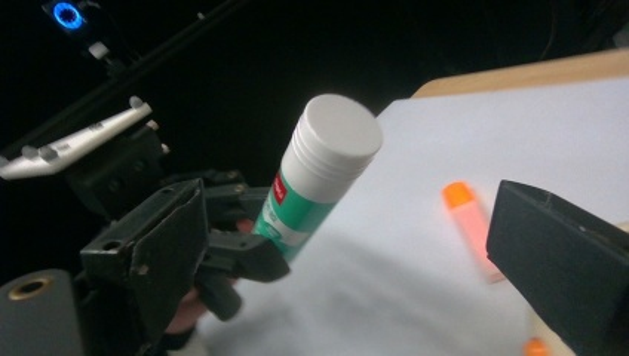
How do the surface at (585,171) and the surface at (387,178) compare, which is closer to the camera?
[A] the surface at (387,178) [B] the surface at (585,171)
B
Is the camera closer to the surface at (466,94) than to the surface at (509,166)?
[A] Yes [B] No
B
Please tell me the depth of the surface at (353,190) as seen from the camera.
[A] 0.733 m [B] 0.459 m
B
For this image, determine the depth of the surface at (123,60).
[A] 2.017 m [B] 0.920 m
B
From where this photo was taken, how far away is the surface at (192,149)?
[A] 3.190 m [B] 1.764 m [C] 0.975 m
C
Distance between the surface at (353,190) and the surface at (585,171) please
[A] 0.256 m [B] 0.914 m [C] 0.135 m [D] 0.484 m
A
